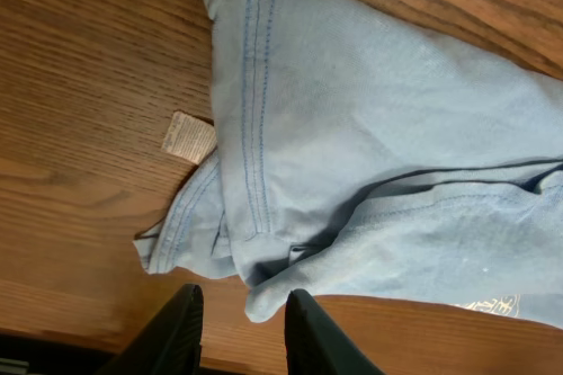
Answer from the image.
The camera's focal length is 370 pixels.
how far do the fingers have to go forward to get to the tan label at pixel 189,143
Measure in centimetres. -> About 11.1 centimetres along the axis.
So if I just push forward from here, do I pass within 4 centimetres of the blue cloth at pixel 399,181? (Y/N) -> N
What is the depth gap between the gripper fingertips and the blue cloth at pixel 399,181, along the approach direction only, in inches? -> About 4.1 inches, forward only.
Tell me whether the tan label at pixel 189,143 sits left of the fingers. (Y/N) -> Y
